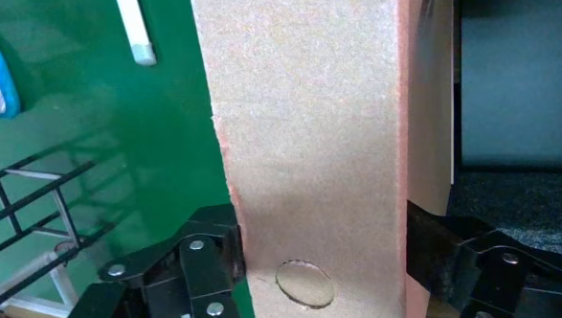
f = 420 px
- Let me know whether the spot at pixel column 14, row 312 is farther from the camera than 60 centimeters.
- yes
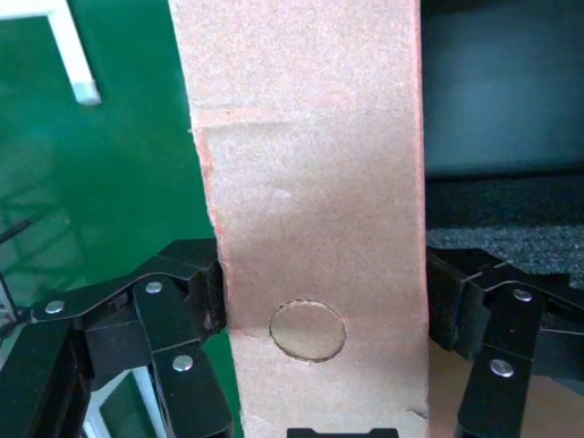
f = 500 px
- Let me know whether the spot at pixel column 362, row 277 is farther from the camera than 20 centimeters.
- no
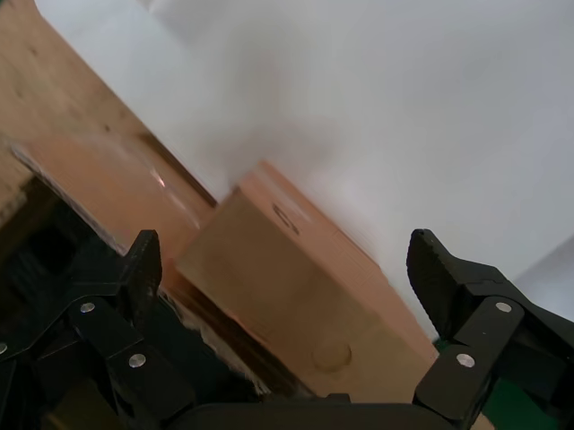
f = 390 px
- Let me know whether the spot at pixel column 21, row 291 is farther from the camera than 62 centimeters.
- no
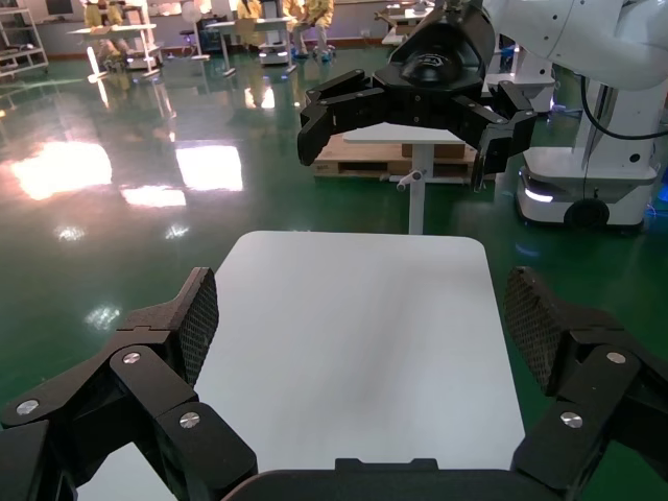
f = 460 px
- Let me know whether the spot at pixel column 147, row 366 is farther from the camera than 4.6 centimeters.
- yes
